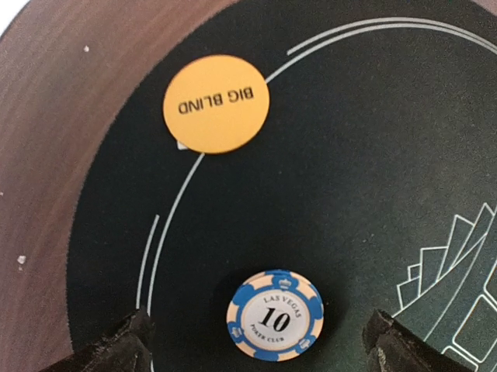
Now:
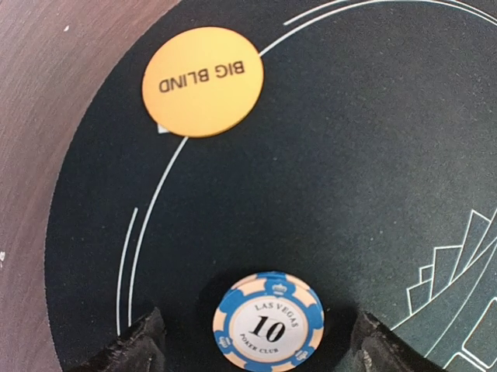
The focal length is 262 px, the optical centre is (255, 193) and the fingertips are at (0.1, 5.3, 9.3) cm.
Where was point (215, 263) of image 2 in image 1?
[228, 263]
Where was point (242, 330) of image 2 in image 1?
[252, 321]
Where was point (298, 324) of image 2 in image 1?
[301, 315]
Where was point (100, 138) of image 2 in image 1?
[124, 152]
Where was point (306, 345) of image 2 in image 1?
[308, 334]
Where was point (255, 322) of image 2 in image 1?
[263, 313]
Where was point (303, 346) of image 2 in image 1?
[305, 334]
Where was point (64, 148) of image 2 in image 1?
[88, 160]
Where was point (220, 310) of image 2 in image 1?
[233, 303]
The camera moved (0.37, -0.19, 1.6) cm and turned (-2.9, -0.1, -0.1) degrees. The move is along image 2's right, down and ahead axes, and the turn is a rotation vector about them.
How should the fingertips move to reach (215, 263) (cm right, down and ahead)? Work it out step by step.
In image 1: (228, 263)
Lens distortion: small
With the camera's turn undone = (228, 263) rotated by (2.9, 0.1, 0.1) degrees = (229, 249)
Parallax in x = 229 - 215 = 14 px
Pixels from centre = 229 - 255 = -26 px
Depth = (focal length * move right - pixels from centre * move ahead) / parallax = (262 * 0.37 - (-26) * 1.6) / 14 = (96.94 - (-41.6)) / 14 = 138.54 / 14 = 9.9 cm
Right of the camera = (x - centre x) * depth / focal length = (215 - 255) * 9.9 / 262 = -1.5 cm
Down from the camera = (y - centre y) * depth / focal length = (263 - 193) * 9.9 / 262 = 2.6 cm
Offset = (right, down, depth) - fingertips = (-1.5, 2.6, 9.9) - (0.1, 5.3, 9.3) = (-1.6, -2.7, 0.6) cm
Would the fingertips close on that exact spot? no
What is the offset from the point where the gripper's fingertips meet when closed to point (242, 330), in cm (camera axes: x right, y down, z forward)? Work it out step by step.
In image 1: (252, 321)
Lens distortion: large, but it mostly cancels out here
With the camera's turn undone = (252, 321) rotated by (2.9, 0.1, 0.1) degrees = (252, 305)
Parallax in y = 305 - 330 = -25 px
Pixels from centre = 305 - 193 = 112 px
Depth = (focal length * move down - pixels from centre * move ahead) / parallax = (262 * (-0.19) - 112 * 1.6) / (-25) = (-49.78 - 179.2) / (-25) = -228.98 / (-25) = 9.2 cm
Right of the camera ~ -0.5 cm
Down from the camera ~ 5.3 cm
Offset = (right, down, depth) - fingertips = (-0.5, 5.3, 9.2) - (0.1, 5.3, 9.3) = (-0.6, 0.0, -0.1) cm
Would the fingertips close on that exact spot? yes
